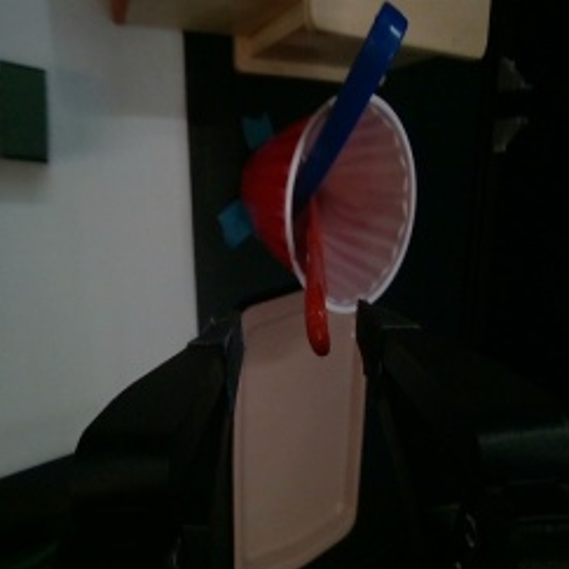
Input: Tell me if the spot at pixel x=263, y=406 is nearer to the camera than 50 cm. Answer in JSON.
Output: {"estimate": true}
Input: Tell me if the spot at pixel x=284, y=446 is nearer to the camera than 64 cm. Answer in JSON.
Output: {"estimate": true}
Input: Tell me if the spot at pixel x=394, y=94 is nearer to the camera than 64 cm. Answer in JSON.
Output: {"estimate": true}
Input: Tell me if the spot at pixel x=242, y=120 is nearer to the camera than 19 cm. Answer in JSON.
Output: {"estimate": false}
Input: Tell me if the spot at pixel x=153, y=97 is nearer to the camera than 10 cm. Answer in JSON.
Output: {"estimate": false}
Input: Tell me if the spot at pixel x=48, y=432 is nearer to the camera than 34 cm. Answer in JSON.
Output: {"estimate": true}
